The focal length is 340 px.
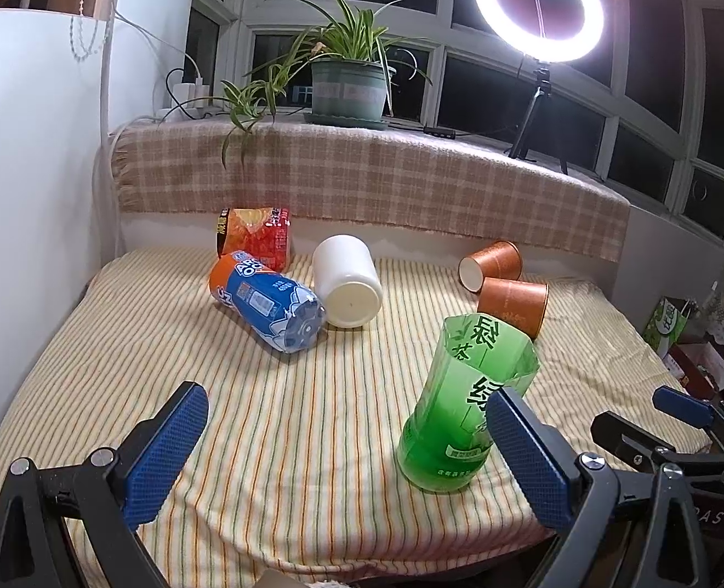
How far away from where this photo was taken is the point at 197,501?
0.170 m

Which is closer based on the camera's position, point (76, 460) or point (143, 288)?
point (76, 460)

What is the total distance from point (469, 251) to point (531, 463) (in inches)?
18.69

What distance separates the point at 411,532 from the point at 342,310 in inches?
8.66

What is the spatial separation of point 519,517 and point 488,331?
0.145m

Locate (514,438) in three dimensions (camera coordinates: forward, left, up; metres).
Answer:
(0.085, -0.045, -0.042)

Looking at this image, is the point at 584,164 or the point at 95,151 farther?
the point at 584,164

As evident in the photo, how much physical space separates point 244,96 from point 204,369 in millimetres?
330

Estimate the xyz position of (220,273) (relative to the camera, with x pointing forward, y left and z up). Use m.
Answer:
(0.326, 0.145, 0.022)

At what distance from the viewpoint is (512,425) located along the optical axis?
0.088 meters

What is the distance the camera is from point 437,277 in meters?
0.503

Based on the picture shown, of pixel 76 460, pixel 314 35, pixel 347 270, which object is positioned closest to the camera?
pixel 76 460

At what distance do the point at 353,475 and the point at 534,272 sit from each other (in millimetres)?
492

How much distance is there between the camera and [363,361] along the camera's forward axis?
1.055ft

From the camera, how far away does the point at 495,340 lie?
0.197 metres

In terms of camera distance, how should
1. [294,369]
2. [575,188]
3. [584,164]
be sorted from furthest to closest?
[584,164]
[575,188]
[294,369]

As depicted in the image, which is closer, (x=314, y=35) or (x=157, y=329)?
(x=157, y=329)

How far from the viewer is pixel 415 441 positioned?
0.655ft

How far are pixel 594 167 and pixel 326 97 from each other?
4.146 feet

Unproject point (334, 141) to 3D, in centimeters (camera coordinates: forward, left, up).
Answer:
(41.5, 3.4, 20.3)

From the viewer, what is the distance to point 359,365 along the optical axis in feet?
1.036

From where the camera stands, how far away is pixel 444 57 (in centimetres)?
93.2

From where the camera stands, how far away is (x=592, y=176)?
108.6 centimetres
